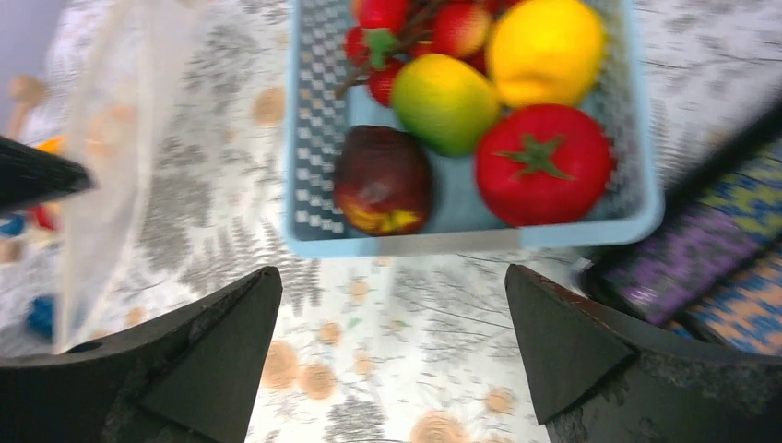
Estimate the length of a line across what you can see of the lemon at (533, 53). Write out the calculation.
True span ≈ 6.8 cm
Opposite edges: (487, 53), (603, 53)
Apparent span = 603 - 487 = 116 px
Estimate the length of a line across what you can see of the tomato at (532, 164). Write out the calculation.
True span ≈ 7.6 cm
Opposite edges: (475, 169), (612, 159)
Apparent span = sqrt((612 - 475)^2 + (169 - 159)^2) = 137 px
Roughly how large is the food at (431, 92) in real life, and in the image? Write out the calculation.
True span ≈ 6.8 cm
Opposite edges: (402, 70), (483, 133)
Apparent span = sqrt((483 - 402)^2 + (133 - 70)^2) = 103 px
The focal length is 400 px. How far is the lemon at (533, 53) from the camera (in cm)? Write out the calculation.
Distance = focal length * true span / apparent span = 400 * 6.8 / 116 = 23.4 cm
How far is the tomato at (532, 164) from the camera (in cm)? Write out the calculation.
Distance = focal length * true span / apparent span = 400 * 7.6 / 137 = 22.2 cm
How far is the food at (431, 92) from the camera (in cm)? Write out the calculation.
Distance = focal length * true span / apparent span = 400 * 6.8 / 103 = 26.4 cm
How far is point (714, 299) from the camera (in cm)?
21.1
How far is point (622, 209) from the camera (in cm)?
22.7
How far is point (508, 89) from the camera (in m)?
0.258
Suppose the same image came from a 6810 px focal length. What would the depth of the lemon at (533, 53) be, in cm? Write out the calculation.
Distance = focal length * true span / apparent span = 6810 * 6.8 / 116 = 399.2 cm
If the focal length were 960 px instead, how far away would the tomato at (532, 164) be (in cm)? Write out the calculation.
Distance = focal length * true span / apparent span = 960 * 7.6 / 137 = 53.3 cm
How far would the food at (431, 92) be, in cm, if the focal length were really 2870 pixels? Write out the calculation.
Distance = focal length * true span / apparent span = 2870 * 6.8 / 103 = 189.5 cm
